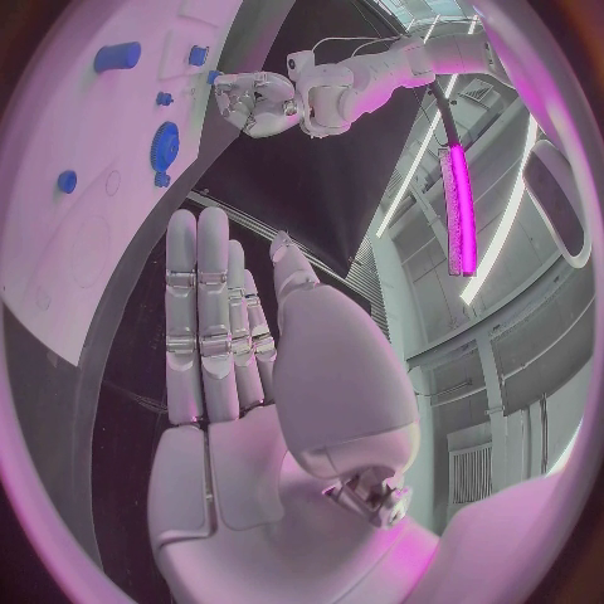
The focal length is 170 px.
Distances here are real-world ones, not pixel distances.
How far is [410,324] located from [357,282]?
107.8cm

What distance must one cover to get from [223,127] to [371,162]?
1.128 metres

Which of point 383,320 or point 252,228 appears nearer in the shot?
point 252,228

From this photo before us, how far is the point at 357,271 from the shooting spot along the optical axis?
1.553 metres

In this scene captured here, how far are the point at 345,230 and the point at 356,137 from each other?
0.594 meters

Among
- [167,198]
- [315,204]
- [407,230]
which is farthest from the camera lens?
[407,230]

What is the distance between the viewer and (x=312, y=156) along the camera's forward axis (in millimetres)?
975

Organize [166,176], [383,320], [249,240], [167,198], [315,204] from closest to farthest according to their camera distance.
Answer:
[166,176], [167,198], [249,240], [315,204], [383,320]

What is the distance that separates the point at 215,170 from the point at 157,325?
31.21 inches

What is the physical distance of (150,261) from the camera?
1.941 ft

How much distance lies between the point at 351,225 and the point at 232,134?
3.513 ft

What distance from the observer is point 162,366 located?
58.6 centimetres

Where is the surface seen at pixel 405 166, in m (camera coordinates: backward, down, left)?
(-2.546, -2.143, -2.169)

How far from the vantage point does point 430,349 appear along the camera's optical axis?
1.444 m

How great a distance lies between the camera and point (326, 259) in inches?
52.69

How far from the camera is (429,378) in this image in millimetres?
1685

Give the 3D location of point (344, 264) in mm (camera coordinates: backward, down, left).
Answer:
(-1436, -257, -418)

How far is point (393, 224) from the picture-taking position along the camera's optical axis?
106.52 inches

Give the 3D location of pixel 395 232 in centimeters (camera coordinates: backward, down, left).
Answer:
(-270.0, -101.9, -182.0)

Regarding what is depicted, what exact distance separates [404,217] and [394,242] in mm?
436

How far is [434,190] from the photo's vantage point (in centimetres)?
217.2

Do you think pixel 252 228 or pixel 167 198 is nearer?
pixel 167 198

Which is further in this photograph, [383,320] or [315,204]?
[383,320]
